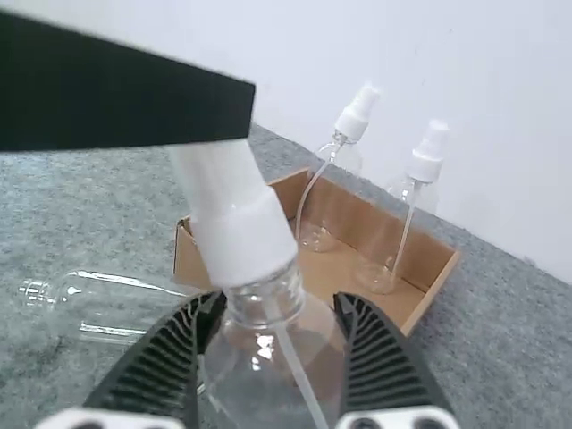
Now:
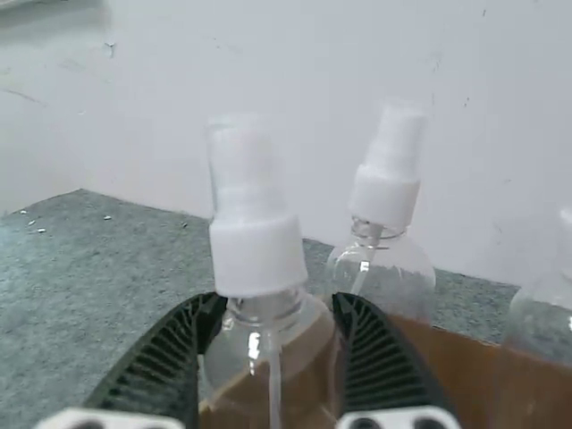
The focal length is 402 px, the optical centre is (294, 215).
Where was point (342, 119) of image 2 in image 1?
[345, 63]
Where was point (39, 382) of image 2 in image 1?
[126, 171]
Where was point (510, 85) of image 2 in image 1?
[449, 78]
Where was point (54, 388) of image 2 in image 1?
[136, 176]
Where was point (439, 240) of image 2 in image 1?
[379, 162]
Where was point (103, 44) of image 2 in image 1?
out of view
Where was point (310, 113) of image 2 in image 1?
[325, 51]
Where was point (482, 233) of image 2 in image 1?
[405, 164]
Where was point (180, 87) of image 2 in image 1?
out of view
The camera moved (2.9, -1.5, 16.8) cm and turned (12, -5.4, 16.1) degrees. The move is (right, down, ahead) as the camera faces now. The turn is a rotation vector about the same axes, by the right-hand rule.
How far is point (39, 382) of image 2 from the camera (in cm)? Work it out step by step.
In image 1: (126, 171)
Lens distortion: small
With the camera's turn undone = (126, 171) rotated by (-12, 5.4, -16.1) degrees = (173, 297)
Shift in x = 173 − 39 = 134 px
Pixels from centre = 173 − 294 = -121 px
Depth = (focal length × move right − pixels from centre × move ahead) / shift = (402 × 2.9 − (-121) × 16.8) / 134 = (1165.8 − (-2032.8)) / 134 = 3198.6 / 134 = 23.9 cm
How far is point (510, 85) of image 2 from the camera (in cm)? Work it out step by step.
In image 1: (449, 78)
Lens distortion: small
With the camera's turn undone = (449, 78) rotated by (-12, 5.4, -16.1) degrees = (451, 122)
Shift in x = 451 − 510 = -59 px
Pixels from centre = 451 − 294 = 157 px
Depth = (focal length × move right − pixels from centre × move ahead) / shift = (402 × 2.9 − 157 × 16.8) / (-59) = (1165.8 − 2637.6) / (-59) = -1471.8 / (-59) = 24.9 cm
